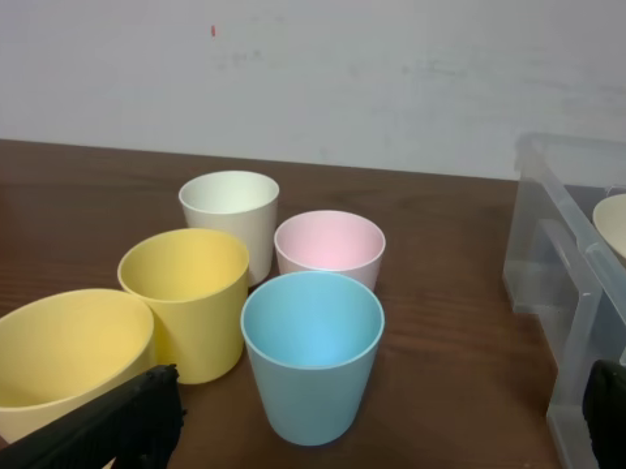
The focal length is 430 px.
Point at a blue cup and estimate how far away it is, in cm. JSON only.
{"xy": [313, 352], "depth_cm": 28.5}
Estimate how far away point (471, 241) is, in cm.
46.9
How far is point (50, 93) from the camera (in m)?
0.569
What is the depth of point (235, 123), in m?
0.585
